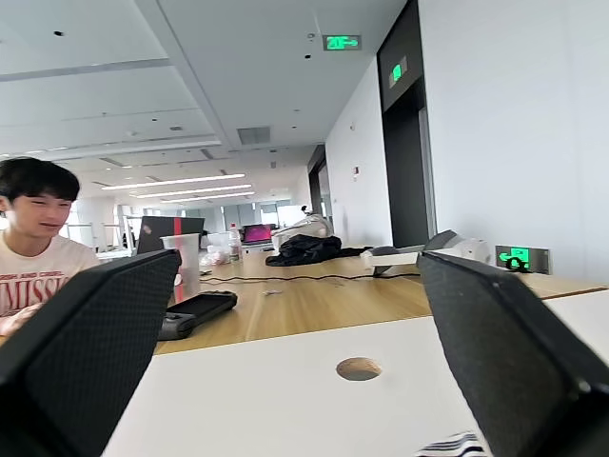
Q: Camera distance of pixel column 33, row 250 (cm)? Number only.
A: 82.8
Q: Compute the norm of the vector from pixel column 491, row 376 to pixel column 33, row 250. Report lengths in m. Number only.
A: 1.126
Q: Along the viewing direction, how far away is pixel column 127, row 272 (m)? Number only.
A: 0.068
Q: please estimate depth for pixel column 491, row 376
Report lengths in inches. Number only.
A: 2.4
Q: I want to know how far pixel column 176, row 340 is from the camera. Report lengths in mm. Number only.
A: 477
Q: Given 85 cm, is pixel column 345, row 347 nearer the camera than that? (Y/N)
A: Y
